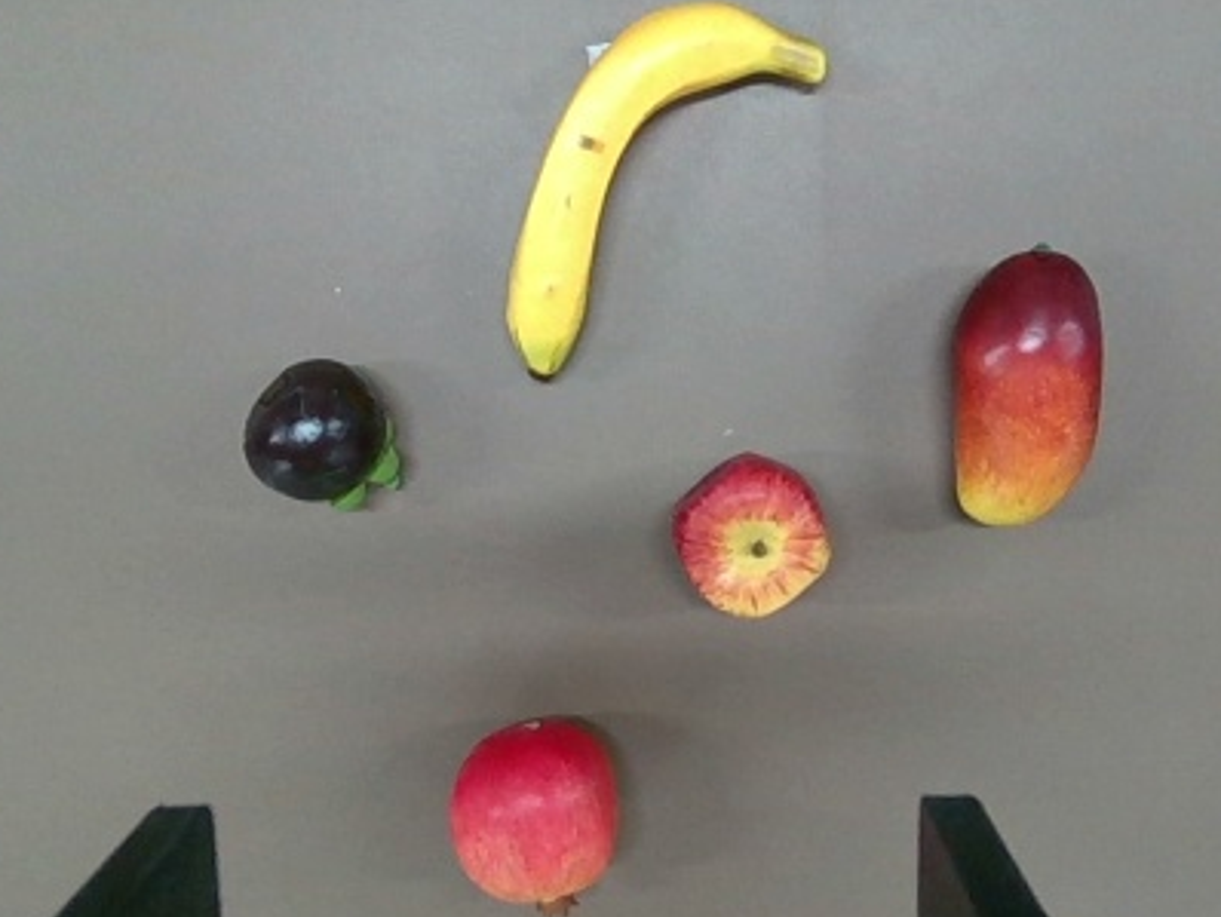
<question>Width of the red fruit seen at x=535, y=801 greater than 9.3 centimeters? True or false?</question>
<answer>False.</answer>
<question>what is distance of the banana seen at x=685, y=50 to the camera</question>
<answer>50.4 centimeters.</answer>
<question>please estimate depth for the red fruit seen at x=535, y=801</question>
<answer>50.9 centimeters.</answer>
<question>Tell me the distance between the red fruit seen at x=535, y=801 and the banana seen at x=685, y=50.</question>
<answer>32.7 centimeters.</answer>
